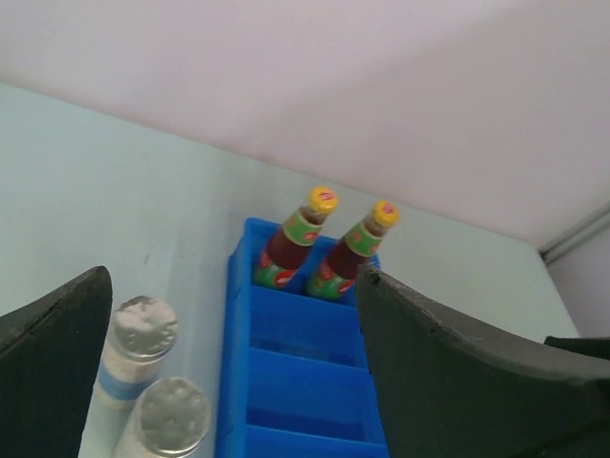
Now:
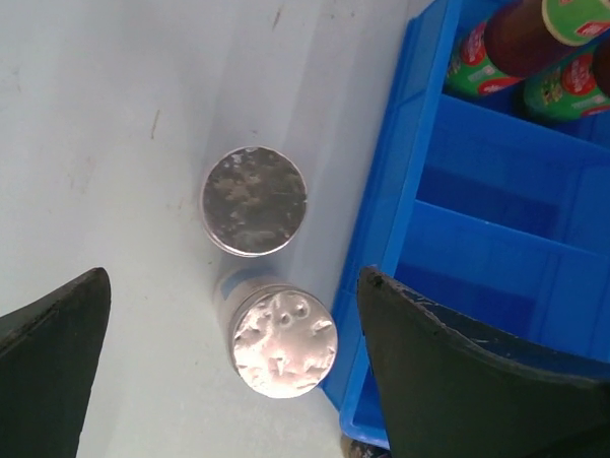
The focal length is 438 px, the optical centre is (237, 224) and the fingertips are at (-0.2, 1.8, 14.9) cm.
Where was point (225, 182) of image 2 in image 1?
[127, 314]
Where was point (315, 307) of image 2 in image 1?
[192, 390]
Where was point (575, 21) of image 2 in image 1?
[300, 234]
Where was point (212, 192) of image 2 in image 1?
[119, 322]
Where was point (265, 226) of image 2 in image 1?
[153, 341]
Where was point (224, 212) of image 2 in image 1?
[127, 334]
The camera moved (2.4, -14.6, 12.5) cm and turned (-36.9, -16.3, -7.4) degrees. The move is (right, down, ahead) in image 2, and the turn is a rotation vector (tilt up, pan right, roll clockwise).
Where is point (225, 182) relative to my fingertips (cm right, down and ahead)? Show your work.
Match in image 1: (127, 314)
Lens distortion: small
With the camera's turn undone = (127, 314) rotated by (36.9, 16.3, 7.4) degrees = (263, 10)
Parallax in y = 10 − 182 = -172 px
Pixels from centre = 10 − 224 = -214 px
Depth = (focal length × move down − pixels from centre × move ahead) ÷ parallax = (438 × (-14.6) − (-214) × 12.5) ÷ (-172) = (-6394.8 − (-2675)) ÷ (-172) = -3719.8 ÷ (-172) = 21.6 cm
Right of the camera = (x − centre x) × depth ÷ focal length = (225 − 237) × 21.6 ÷ 438 = -0.6 cm
Down from the camera = (y − centre y) × depth ÷ focal length = (182 − 224) × 21.6 ÷ 438 = -2.1 cm
Offset = (right, down, depth) − fingertips = (-0.6, -2.1, 21.6) − (-0.2, 1.8, 14.9) = (-0.4, -3.9, 6.7) cm
Between the fingers? no
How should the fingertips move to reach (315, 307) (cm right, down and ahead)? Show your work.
Match in image 1: (192, 390)
Lens distortion: small
With the camera's turn undone = (192, 390) rotated by (36.9, 16.3, 7.4) degrees = (319, 98)
Parallax in y = 98 − 307 = -209 px
Pixels from centre = 98 − 224 = -126 px
Depth = (focal length × move down − pixels from centre × move ahead) ÷ parallax = (438 × (-14.6) − (-126) × 12.5) ÷ (-209) = (-6394.8 − (-1575)) ÷ (-209) = -4819.8 ÷ (-209) = 23.1 cm
Right of the camera = (x − centre x) × depth ÷ focal length = (315 − 237) × 23.1 ÷ 438 = 4.1 cm
Down from the camera = (y − centre y) × depth ÷ focal length = (307 − 224) × 23.1 ÷ 438 = 4.4 cm
Offset = (right, down, depth) − fingertips = (4.1, 4.4, 23.1) − (-0.2, 1.8, 14.9) = (4.3, 2.6, 8.2) cm
Between the fingers? no
